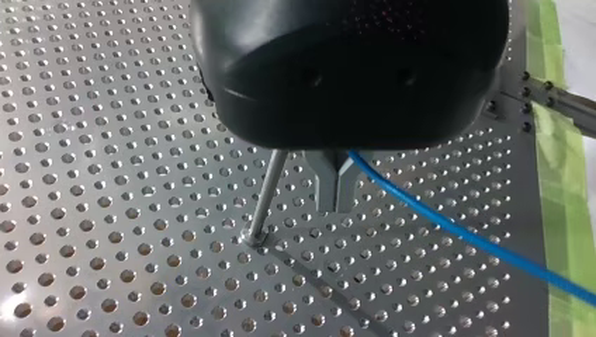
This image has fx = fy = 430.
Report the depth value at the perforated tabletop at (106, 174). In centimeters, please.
29.9 centimeters.
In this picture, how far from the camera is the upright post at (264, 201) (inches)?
Looks like 10.2 inches.
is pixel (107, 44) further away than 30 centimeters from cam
Yes
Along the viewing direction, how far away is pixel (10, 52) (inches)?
It's about 13.3 inches away.
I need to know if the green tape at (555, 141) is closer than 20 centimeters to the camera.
No
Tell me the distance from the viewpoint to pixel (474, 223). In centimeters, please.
It's roughly 35.4 centimeters from the lens.
